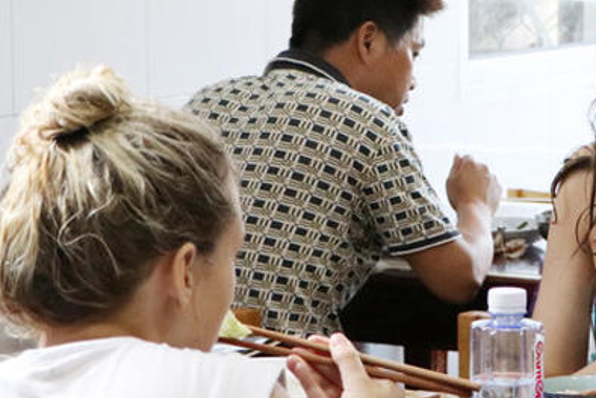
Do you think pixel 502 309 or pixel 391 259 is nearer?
pixel 502 309

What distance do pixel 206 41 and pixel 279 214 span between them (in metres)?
0.83

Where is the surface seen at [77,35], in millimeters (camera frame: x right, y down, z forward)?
(-462, -343, 3794)

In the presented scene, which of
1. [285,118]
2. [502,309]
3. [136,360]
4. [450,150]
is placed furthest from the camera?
[450,150]

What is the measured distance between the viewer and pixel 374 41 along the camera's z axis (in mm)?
3694

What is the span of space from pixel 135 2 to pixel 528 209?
39.8 inches

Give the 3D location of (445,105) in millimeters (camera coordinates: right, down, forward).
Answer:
(404, -257, 4963)

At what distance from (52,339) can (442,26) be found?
340cm

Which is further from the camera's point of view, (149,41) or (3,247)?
(149,41)

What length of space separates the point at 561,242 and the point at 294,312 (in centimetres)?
79

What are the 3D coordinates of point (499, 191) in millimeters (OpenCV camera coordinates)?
(426, -16, 3817)

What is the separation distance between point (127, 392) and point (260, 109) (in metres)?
1.99

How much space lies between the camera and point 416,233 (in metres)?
3.43

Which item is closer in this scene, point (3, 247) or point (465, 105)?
point (3, 247)

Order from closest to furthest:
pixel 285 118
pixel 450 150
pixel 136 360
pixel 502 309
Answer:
pixel 136 360, pixel 502 309, pixel 285 118, pixel 450 150

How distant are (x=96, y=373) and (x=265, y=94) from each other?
6.54 feet

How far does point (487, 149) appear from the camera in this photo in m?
5.19

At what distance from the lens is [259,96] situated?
3.48m

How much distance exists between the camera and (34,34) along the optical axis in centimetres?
371

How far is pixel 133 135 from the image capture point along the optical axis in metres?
1.59

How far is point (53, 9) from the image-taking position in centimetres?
374

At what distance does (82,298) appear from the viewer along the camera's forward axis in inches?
62.1

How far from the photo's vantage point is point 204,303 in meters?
1.63
